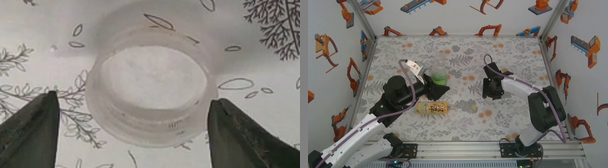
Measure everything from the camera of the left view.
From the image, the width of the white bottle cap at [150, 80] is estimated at 43 mm.
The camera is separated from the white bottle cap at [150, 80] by 163 mm.
